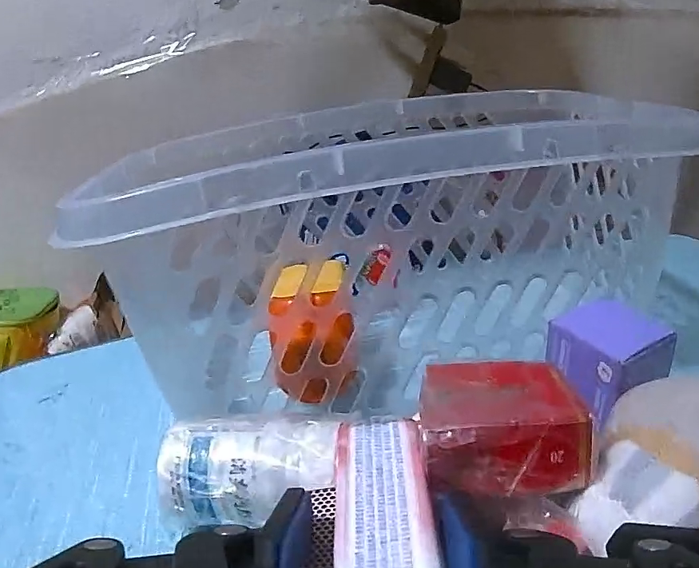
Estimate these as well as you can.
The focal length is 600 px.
In the real scene, the grey-white plush toy @ [686, 450] and the pink-white wrapped pack @ [387, 522] are separated by 0.088 m, point to point.
In the real scene, the red box @ [502, 434] and the plastic bottle @ [238, 466] are separated by 0.089 m, point to point.
In the real scene, the blue table @ [54, 442] and the purple box @ [609, 347] are separated by 0.279 m, point to point.
In the real scene, point [213, 387] and point [34, 72] are separated by 0.941 m, point to point.
In the real scene, point [59, 246] and point [451, 420] are separated by 0.149 m, point to point.
In the real scene, point [254, 518] and point [265, 562] are separated by 0.094 m, point to point.
Comparing the plastic bottle @ [238, 466] and the red box @ [502, 434], the more distant object is the plastic bottle.
